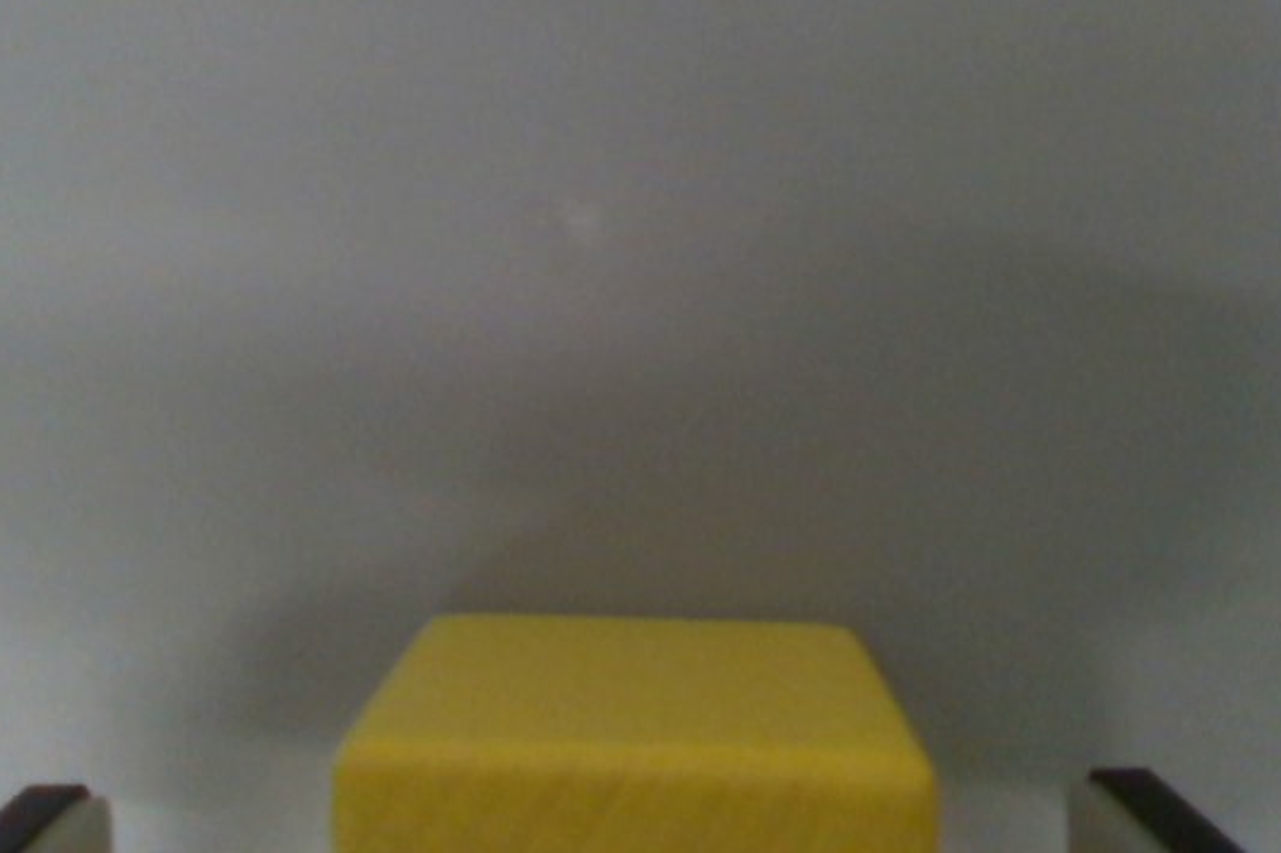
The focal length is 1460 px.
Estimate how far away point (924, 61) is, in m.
0.15
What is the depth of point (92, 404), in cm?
15.5
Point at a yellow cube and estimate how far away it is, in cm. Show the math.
Location: (541, 734)
Endpoints: (349, 734), (909, 734)
Size in pixels = 909 - 349 = 560 px
True size ≈ 4.5 cm
Distance = focal length * true size / size in pixels = 1460 * 4.5 / 560 = 11.7 cm
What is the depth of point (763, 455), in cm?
15.2
